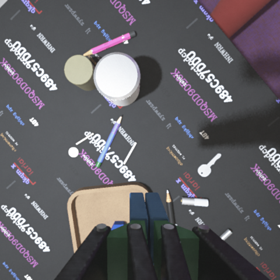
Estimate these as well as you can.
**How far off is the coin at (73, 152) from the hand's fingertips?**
0.308m

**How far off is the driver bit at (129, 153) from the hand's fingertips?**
0.276m

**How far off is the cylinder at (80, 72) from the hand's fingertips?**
0.270m

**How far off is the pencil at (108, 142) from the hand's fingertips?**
0.278m

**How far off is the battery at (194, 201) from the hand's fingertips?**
0.302m

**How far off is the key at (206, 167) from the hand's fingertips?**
0.309m

